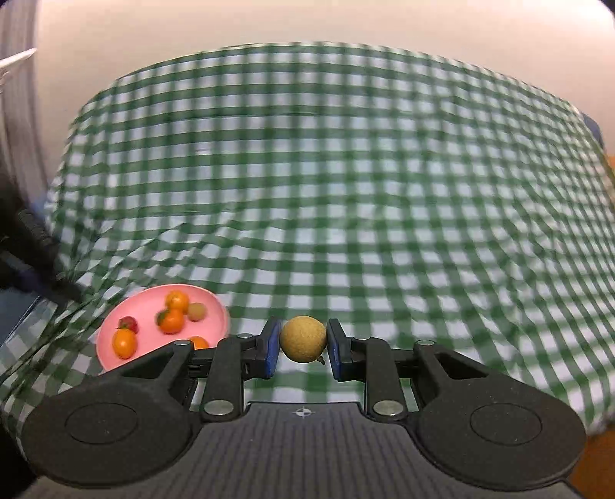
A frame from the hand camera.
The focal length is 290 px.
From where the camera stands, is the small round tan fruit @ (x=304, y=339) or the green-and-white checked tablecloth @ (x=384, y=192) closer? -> The small round tan fruit.
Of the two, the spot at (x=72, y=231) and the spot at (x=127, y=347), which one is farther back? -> The spot at (x=72, y=231).
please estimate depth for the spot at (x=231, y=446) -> About 0.04 m.
